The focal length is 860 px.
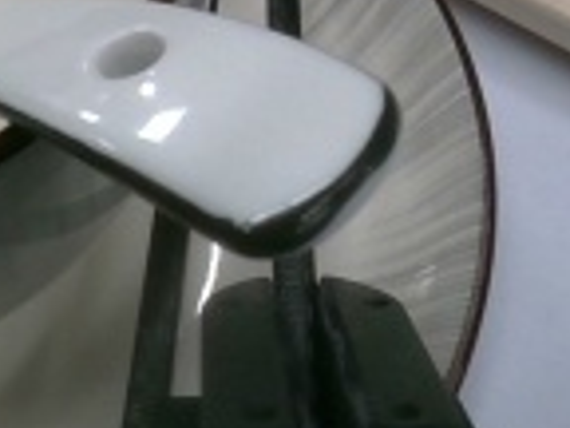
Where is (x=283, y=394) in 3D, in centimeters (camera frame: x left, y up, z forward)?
(0.0, -1.7, 8.0)

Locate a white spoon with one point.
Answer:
[29, 61]

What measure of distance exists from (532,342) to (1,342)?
0.295ft

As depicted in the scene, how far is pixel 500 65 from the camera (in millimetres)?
184

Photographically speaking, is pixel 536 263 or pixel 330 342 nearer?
pixel 330 342

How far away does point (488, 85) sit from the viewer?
18.1 cm

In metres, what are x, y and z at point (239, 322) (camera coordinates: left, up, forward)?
(0.005, -0.012, 0.091)

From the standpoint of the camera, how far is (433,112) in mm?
140

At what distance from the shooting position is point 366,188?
0.060 m

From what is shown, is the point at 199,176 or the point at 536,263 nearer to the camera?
the point at 199,176

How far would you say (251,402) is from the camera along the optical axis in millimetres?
79

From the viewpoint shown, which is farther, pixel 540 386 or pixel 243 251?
pixel 540 386

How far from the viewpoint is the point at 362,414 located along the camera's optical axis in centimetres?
7.6

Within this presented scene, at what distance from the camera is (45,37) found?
73 millimetres

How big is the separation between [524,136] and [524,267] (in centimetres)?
3.0

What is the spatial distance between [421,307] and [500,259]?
0.041 meters

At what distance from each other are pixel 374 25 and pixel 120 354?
7.1cm

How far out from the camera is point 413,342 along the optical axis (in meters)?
0.089
